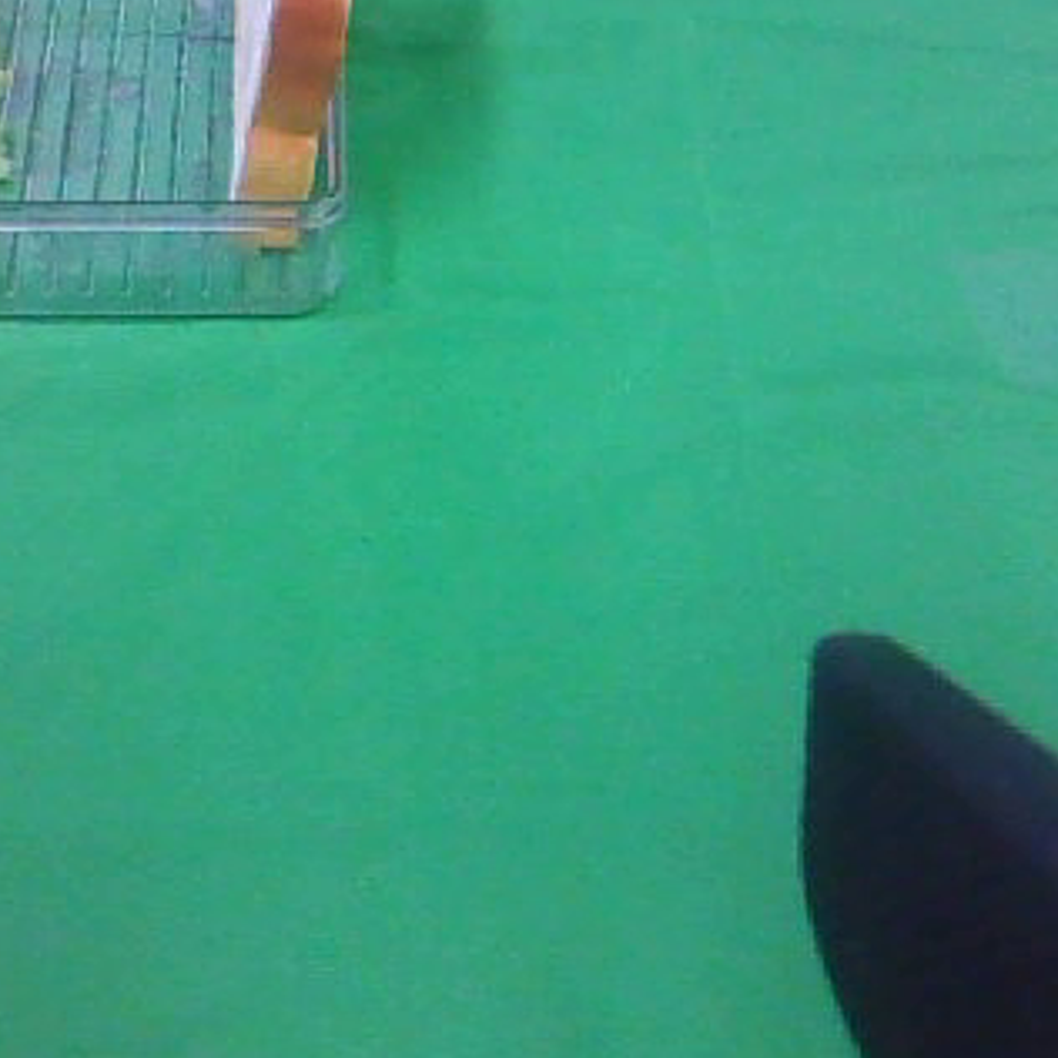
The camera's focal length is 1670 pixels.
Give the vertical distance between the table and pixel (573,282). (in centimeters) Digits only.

0.0

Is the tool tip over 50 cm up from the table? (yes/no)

No

